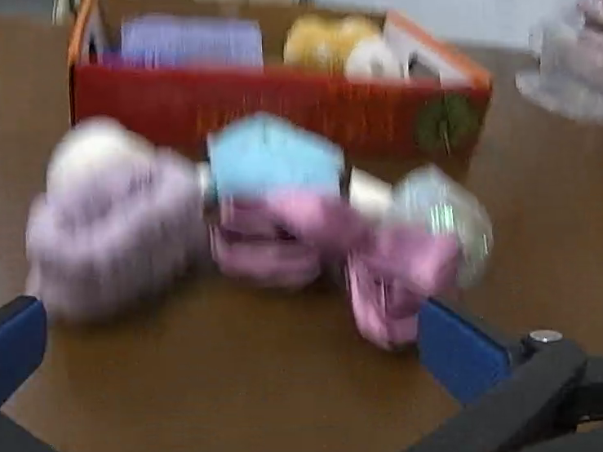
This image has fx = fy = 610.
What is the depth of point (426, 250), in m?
0.27
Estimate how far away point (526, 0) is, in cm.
106.1
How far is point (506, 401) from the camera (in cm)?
7.4
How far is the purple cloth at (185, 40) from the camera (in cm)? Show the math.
Actual size ≈ 13.6 cm
Edges: (120, 40), (262, 42)
Size in pixels = √((262 − 120)² + (42 − 40)²) = 142 px
Distance = focal length × actual size / size in pixels = 610 × 13.6 / 142 = 58.4 cm
